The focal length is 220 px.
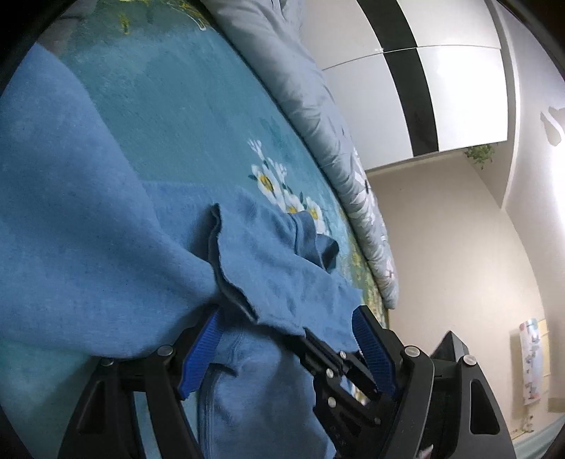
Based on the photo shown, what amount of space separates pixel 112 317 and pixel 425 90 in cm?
198.8

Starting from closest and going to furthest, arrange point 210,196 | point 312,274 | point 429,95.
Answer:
point 210,196
point 312,274
point 429,95

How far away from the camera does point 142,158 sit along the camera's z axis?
105 millimetres

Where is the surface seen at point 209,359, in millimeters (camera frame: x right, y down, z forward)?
(-37, 54, 91)

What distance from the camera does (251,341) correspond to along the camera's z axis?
5.46 inches

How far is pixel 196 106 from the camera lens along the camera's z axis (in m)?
0.155

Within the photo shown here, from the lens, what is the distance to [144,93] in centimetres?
10.3

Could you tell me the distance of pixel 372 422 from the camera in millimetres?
113

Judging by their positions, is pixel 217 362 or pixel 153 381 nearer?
pixel 153 381

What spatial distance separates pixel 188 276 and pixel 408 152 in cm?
211.2

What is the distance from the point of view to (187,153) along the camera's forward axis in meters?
0.142

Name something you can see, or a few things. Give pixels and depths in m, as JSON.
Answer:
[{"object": "garment", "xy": [106, 247], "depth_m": 0.059}]

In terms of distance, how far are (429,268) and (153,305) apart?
105.33 inches

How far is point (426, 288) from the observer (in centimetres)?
201.6

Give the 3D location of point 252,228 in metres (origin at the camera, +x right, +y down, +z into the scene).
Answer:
(-0.029, -0.017, 0.185)

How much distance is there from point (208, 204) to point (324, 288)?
18.9 centimetres

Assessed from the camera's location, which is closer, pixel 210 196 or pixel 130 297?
pixel 130 297

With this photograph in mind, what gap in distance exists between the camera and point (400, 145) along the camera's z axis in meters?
1.572
